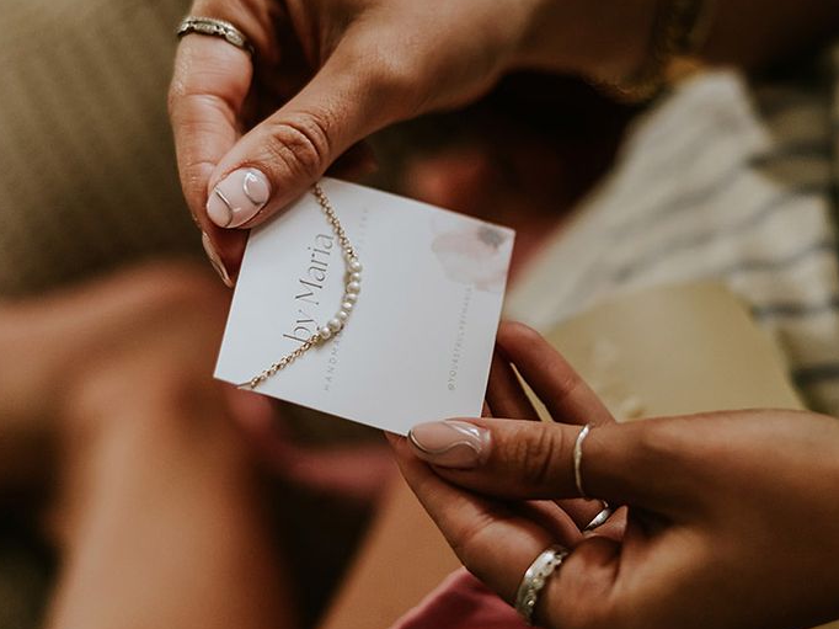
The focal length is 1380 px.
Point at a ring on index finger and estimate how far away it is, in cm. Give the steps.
Position in the image: (217, 31)
Edge pixels: (182, 20), (254, 47)
Size in pixels = sqrt((254 - 182)^2 + (47 - 20)^2) = 77 px
Real size: about 1.9 cm
Distance = focal length * real size / size in pixels = 1380 * 1.9 / 77 = 34.1 cm
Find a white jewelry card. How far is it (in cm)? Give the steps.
Position in the image: (388, 319)
Edge pixels: (230, 312), (501, 304)
Size in pixels = sqrt((501 - 230)^2 + (312 - 304)^2) = 271 px
Real size: about 6.2 cm
Distance = focal length * real size / size in pixels = 1380 * 6.2 / 271 = 31.6 cm
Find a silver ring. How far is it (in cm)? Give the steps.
Position in the image: (538, 581)
Edge pixels: (520, 616), (556, 545)
Size in pixels = sqrt((556 - 520)^2 + (616 - 545)^2) = 80 px
Real size: about 1.7 cm
Distance = focal length * real size / size in pixels = 1380 * 1.7 / 80 = 29.3 cm
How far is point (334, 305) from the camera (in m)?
0.315
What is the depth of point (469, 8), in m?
0.358
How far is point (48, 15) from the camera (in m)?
0.548
